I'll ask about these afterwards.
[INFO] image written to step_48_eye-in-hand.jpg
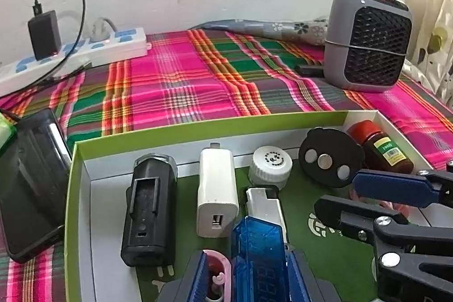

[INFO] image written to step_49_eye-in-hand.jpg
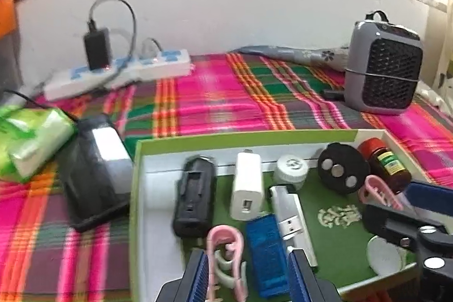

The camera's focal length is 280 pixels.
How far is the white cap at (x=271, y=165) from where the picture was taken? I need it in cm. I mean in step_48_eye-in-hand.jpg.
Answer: 17.5
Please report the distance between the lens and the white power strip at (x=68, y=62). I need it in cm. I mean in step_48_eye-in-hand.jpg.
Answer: 29.1
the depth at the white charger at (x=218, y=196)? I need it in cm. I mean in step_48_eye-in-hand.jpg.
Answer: 13.3
